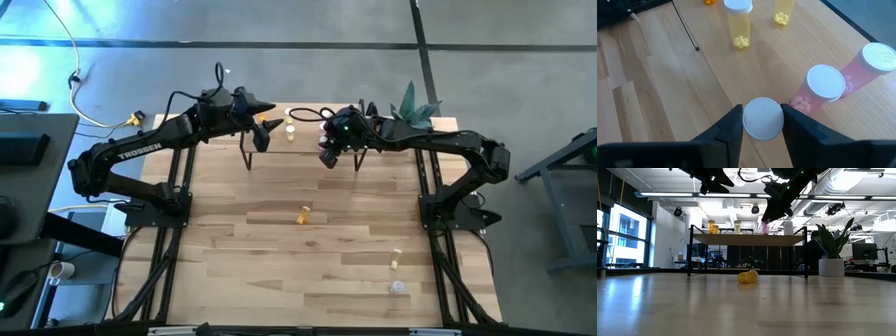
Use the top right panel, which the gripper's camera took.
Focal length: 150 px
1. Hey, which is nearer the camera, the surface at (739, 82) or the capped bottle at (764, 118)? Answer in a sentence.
Looking at the surface at (739, 82) and the capped bottle at (764, 118), the camera sits closer to the capped bottle at (764, 118).
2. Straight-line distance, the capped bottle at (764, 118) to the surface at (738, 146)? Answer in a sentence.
A straight line from the capped bottle at (764, 118) to the surface at (738, 146) would be 2.2 centimeters long.
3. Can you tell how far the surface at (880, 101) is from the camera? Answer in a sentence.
Measured from the camera, the surface at (880, 101) is 16.1 centimeters away.
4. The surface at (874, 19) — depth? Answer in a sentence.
The z-distance from the camera to the surface at (874, 19) is 156.9 centimeters.
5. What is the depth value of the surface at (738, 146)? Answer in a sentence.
In camera coordinates, the surface at (738, 146) has a depth of 8.6 centimeters.
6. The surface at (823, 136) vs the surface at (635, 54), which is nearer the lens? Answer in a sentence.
Of the surface at (823, 136) and the surface at (635, 54), the shallower in depth is the surface at (823, 136).
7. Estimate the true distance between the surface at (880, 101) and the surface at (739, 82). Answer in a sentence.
The actual distance between the surface at (880, 101) and the surface at (739, 82) is close to 15.5 centimeters.
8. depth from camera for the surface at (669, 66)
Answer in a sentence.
The distance from the camera to the surface at (669, 66) is 35.7 centimeters.
